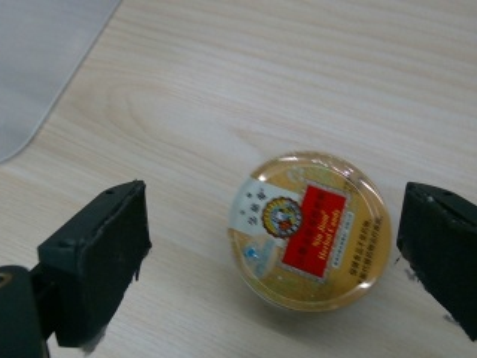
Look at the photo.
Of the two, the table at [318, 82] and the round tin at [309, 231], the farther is the table.
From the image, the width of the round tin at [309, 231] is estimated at 69 mm.
